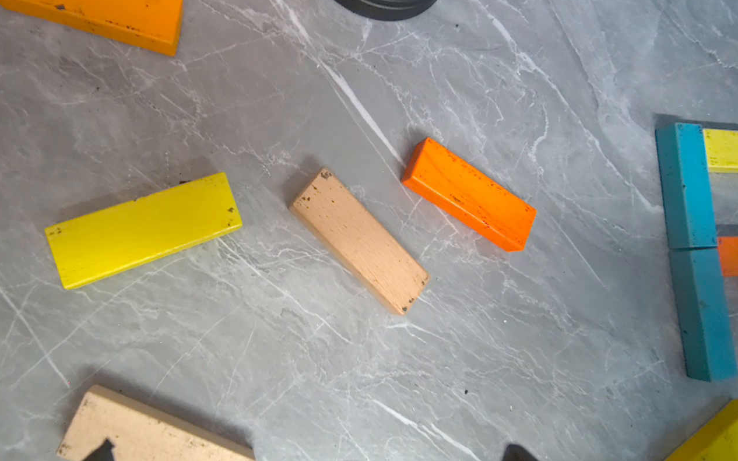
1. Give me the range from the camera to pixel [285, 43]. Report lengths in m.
roughly 0.239 m
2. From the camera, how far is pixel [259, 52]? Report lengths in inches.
roughly 9.1 in
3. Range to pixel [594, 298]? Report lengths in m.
roughly 0.308 m
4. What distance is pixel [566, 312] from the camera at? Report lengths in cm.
roughly 29.7 cm
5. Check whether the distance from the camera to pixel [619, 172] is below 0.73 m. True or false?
true
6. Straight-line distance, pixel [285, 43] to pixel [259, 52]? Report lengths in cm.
roughly 1.8 cm
